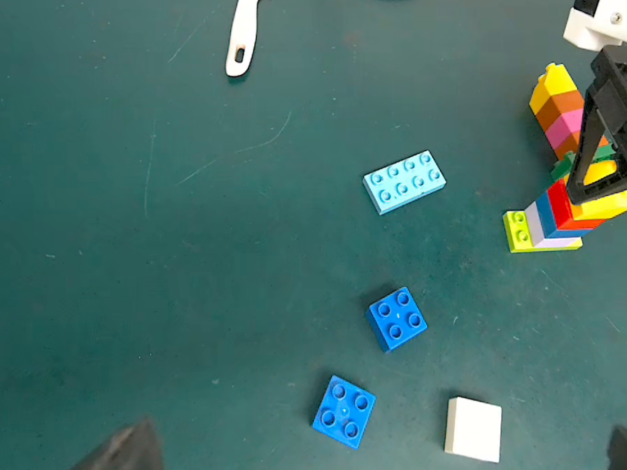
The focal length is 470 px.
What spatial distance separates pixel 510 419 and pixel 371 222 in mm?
166

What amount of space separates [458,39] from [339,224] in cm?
22.4

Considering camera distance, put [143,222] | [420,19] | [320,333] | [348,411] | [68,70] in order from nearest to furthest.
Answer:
[348,411] → [320,333] → [143,222] → [68,70] → [420,19]

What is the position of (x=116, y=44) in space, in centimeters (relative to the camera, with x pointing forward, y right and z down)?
(41.3, -16.2, -15.2)

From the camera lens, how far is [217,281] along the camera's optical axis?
0.35 metres

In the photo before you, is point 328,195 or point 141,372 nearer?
point 141,372

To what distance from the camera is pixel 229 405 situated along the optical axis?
323 mm

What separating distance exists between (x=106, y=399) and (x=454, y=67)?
37.1 centimetres

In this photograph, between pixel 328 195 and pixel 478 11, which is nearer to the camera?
pixel 328 195

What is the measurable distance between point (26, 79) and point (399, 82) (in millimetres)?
300

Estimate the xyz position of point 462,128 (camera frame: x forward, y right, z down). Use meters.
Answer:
(0.403, 0.135, -0.091)

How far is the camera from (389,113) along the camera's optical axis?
40.3 cm

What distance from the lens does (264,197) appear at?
372 millimetres

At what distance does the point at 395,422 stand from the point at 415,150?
0.659 ft

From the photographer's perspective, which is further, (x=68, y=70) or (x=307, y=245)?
(x=68, y=70)

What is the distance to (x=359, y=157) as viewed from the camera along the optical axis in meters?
0.39

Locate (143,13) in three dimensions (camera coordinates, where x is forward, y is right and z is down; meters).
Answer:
(0.425, -0.146, -0.183)

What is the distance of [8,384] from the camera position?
32.4 cm

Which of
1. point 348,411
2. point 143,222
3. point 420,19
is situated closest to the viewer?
point 348,411

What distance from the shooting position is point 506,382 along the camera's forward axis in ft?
1.09

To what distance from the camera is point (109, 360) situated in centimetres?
33.0

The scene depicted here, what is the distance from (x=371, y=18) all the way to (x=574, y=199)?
0.26 metres

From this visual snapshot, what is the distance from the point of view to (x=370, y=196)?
0.38 metres
